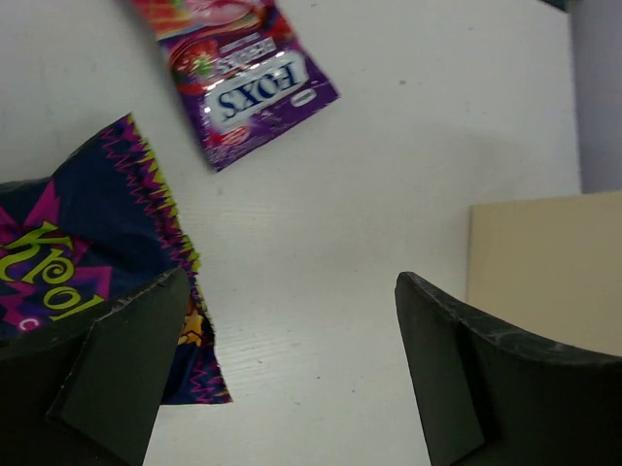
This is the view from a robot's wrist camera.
Q1. Looking at this photo, is the pink-red bag at (x=243, y=78) or the big purple bag at (x=68, y=262) farther from where the picture was taken?
A1. The pink-red bag.

Q2. What's the distance from my viewpoint to point (x=127, y=279)? Report lengths in cm.
A2. Approx. 23.8 cm.

Q3. How far from point (x=413, y=115) is the big purple bag at (x=68, y=262)? Report lengths in cm.
A3. Approx. 37.5 cm.

Q4. Who's farther from the camera here, point (x=552, y=134) or point (x=112, y=411)?
A4. Point (x=552, y=134).

Q5. Distance of point (x=417, y=310) relative to the pink-red bag at (x=243, y=78)? Report lengths in cm.
A5. Approx. 25.3 cm.

